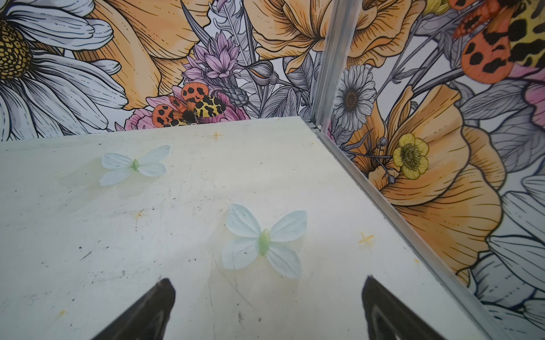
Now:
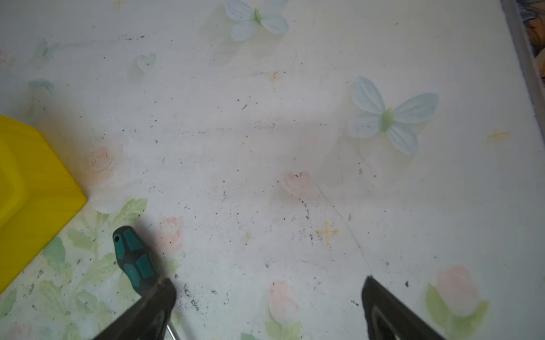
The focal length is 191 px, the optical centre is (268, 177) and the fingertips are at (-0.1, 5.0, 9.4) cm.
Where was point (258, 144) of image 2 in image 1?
[87, 312]
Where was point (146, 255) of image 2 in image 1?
out of view
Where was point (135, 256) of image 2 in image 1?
out of view
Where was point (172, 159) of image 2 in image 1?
out of view
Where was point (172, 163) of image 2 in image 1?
out of view
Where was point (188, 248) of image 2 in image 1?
out of view
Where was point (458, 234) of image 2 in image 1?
out of view
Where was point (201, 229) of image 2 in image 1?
out of view
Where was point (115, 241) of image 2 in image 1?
out of view
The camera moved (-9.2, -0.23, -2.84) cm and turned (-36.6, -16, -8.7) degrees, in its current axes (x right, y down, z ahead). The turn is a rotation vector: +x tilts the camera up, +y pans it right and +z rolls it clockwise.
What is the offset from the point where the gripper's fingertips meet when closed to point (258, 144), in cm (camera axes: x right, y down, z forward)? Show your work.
In image 1: (87, 312)
Lens distortion: small
With the camera's turn undone = (87, 312) rotated by (36.6, 16, 8.7) degrees = (181, 147)
Shift in x = 181 − 258 = -77 px
Pixels from centre = 181 − 268 = -87 px
Depth = (focal length × move right − pixels from centre × move ahead) / shift = (191 × (-9.2) − (-87) × (-2.84)) / (-77) = (-1757.2 − 247.08) / (-77) = -2004.28 / (-77) = 26.0 cm
Right of the camera ≈ -1.3 cm
Down from the camera ≈ -4.2 cm
Offset = (right, down, depth) − fingertips = (-1.3, -4.2, 26.0) − (-0.1, 5.0, 9.4) = (-1.2, -9.2, 16.6) cm
Between the fingers? no
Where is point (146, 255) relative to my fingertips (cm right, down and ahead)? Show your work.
In image 1: out of view, so can't triangulate
Depth by eye ≈ 22.2 cm
Right of the camera ≈ -14.2 cm
Down from the camera ≈ 8.4 cm
Offset = (right, down, depth) − fingertips = (-14.2, 8.4, 22.2) − (-0.1, 5.0, 9.4) = (-14.1, 3.4, 12.8) cm
Between the fingers? no
